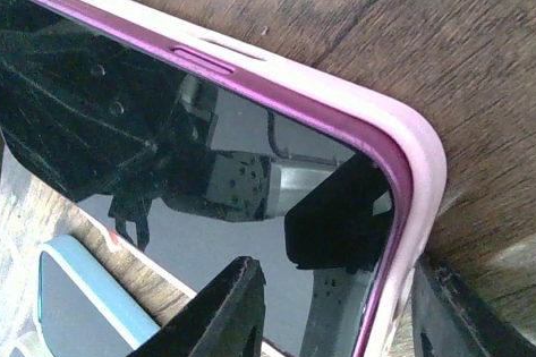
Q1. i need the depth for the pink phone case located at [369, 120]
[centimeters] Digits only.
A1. 8.2

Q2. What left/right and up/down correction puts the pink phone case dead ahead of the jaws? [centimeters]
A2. right: 0.6, up: 3.8

